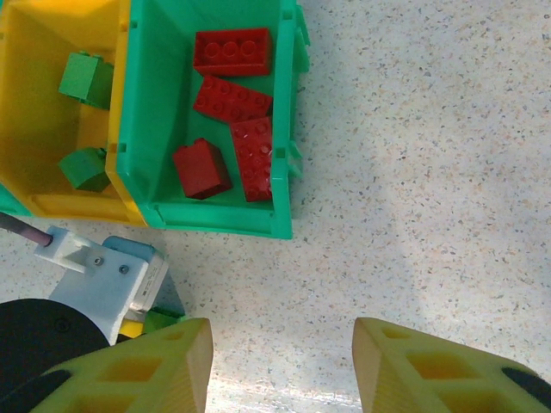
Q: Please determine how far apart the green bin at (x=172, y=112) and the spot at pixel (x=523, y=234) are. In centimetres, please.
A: 28.9 centimetres
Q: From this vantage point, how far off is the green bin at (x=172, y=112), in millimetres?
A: 281 millimetres
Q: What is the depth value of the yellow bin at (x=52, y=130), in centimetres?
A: 30.7 centimetres
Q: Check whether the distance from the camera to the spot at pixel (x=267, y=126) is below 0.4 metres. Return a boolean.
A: true
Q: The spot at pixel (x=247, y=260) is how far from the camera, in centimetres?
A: 29.3 centimetres
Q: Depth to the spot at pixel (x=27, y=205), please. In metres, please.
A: 0.292 metres
